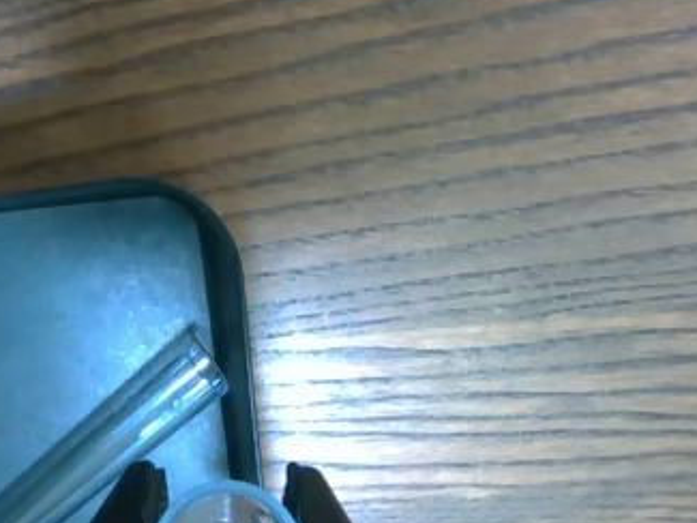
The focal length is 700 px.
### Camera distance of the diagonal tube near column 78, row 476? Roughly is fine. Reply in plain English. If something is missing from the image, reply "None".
The diagonal tube near column 78, row 476 sits about 7 in away.

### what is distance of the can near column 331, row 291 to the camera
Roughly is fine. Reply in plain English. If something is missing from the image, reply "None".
None

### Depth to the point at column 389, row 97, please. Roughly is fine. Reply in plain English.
About 7 in.

